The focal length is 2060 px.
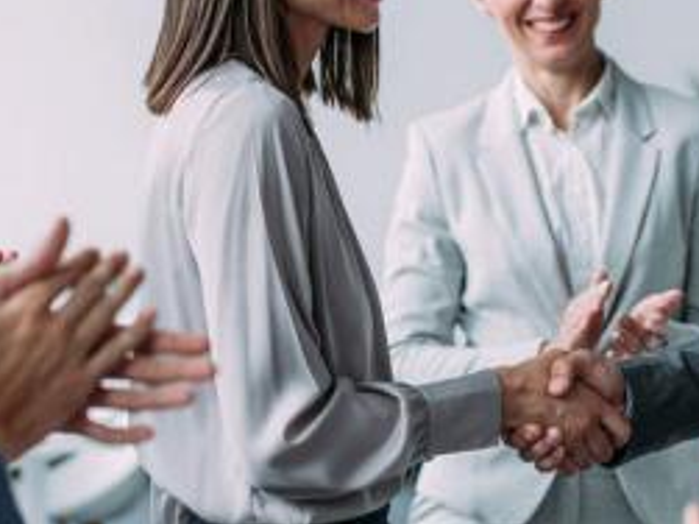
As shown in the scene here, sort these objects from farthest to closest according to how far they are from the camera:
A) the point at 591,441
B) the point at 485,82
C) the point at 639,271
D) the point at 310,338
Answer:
the point at 485,82, the point at 639,271, the point at 591,441, the point at 310,338

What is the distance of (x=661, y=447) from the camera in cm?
296

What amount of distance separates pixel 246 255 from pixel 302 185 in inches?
4.4

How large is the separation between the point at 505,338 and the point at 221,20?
1147 mm

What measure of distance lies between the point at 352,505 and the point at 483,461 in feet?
2.71

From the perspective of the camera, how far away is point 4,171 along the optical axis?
821cm

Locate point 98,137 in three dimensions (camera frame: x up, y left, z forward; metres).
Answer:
(0.49, 0.99, 8.23)

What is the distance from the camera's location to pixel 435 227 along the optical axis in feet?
11.7

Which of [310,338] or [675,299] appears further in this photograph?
[675,299]

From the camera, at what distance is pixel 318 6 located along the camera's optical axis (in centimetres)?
260

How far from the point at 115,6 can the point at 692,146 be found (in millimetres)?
4966

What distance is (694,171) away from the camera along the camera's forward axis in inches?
139

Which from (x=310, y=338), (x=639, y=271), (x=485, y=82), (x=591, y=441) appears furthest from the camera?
(x=485, y=82)

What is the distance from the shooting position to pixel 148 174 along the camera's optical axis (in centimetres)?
248

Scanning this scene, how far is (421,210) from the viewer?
358 cm

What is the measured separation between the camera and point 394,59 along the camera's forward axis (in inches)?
320

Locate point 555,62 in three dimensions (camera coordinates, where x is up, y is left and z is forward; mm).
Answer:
(353, -365, 3629)

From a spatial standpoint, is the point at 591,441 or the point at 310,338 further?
the point at 591,441

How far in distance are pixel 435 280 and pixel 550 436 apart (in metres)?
0.73

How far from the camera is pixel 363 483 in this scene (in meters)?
2.44

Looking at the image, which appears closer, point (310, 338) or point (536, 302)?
point (310, 338)

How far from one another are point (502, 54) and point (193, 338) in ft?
21.1

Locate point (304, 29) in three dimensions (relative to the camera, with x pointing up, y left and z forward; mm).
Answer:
(297, 57, 2633)
